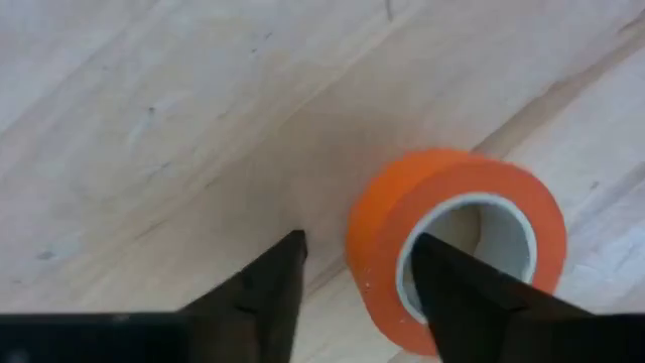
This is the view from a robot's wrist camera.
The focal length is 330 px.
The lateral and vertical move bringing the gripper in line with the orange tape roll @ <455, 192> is 2.2 centimeters to the right and 2.6 centimeters up.
